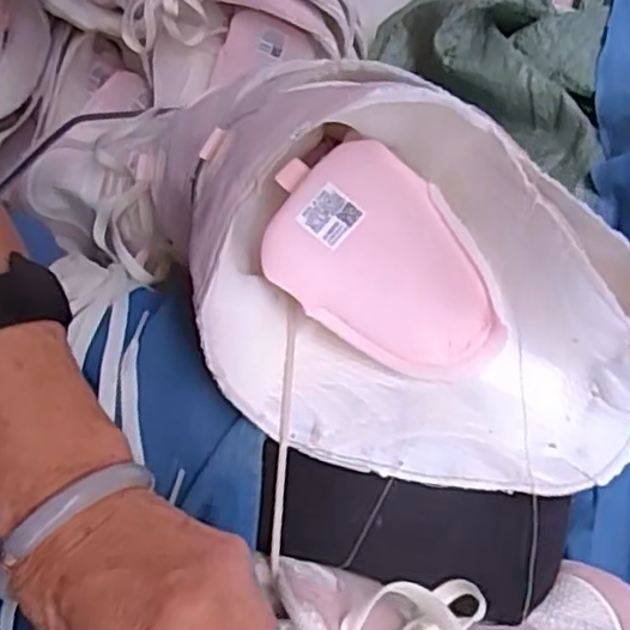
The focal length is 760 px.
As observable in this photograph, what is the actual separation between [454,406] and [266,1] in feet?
1.517

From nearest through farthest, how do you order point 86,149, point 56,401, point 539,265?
1. point 56,401
2. point 539,265
3. point 86,149

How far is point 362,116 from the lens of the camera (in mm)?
349

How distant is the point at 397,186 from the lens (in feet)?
1.183

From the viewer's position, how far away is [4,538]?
279mm

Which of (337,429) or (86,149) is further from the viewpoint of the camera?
(86,149)

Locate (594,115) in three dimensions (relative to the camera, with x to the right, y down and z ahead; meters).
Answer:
(0.267, -0.191, 0.710)

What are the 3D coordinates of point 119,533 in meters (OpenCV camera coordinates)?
(-0.069, 0.075, 0.280)

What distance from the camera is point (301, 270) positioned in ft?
1.245

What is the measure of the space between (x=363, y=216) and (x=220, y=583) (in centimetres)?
17.9

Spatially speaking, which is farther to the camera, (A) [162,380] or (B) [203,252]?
(A) [162,380]

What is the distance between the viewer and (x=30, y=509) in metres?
0.282

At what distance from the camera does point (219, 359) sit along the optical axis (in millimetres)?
342

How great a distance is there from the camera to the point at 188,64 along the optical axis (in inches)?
28.44

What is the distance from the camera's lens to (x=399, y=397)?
0.373 m

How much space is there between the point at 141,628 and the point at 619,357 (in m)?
0.237

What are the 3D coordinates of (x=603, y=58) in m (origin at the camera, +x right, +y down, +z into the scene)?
(0.287, -0.256, 0.735)

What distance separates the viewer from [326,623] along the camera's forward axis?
12.87 inches

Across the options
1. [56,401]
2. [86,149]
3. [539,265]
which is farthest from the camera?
[86,149]

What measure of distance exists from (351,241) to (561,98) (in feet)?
1.459

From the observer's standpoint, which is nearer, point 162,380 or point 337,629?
point 337,629

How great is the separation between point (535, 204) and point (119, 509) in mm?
207

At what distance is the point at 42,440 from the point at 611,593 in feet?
1.067
